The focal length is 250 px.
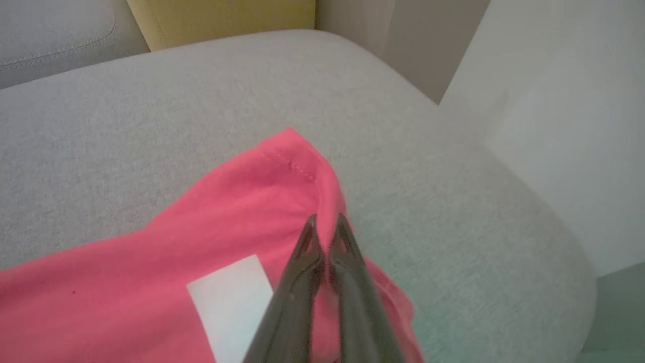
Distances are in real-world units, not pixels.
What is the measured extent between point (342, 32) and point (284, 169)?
431 mm

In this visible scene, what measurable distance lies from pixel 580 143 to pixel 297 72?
0.50m

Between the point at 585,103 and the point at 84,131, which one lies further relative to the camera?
the point at 585,103

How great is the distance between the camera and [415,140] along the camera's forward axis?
0.771ft

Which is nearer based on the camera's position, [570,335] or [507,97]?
[570,335]

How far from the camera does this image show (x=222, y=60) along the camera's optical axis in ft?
0.94

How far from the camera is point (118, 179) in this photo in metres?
0.17

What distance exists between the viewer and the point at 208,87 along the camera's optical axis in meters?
0.25

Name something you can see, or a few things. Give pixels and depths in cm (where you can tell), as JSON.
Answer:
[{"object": "garment", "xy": [227, 216], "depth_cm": 14.4}, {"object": "white label", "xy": [229, 298]}]

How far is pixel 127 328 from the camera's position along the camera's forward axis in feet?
0.37

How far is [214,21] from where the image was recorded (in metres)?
0.40

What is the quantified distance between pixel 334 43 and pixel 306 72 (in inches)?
4.57

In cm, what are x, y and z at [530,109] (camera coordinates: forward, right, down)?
(46.5, 40.2, -17.9)

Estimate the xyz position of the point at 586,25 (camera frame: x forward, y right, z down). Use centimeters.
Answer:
(35.0, 40.4, -27.0)

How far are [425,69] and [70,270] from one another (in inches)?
23.30

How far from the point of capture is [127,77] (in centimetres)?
25.1

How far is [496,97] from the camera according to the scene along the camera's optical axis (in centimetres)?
51.2

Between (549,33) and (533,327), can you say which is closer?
(533,327)
